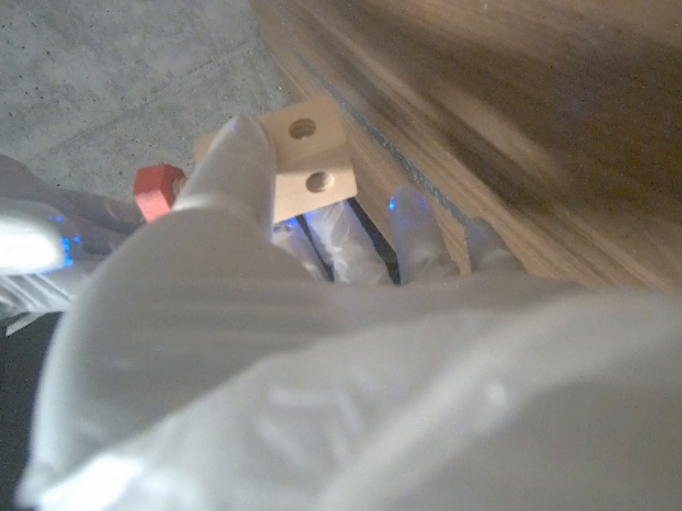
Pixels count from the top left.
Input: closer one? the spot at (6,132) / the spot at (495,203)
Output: the spot at (495,203)
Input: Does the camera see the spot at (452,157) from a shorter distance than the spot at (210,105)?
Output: yes
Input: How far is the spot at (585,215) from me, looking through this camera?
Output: 14.8 cm
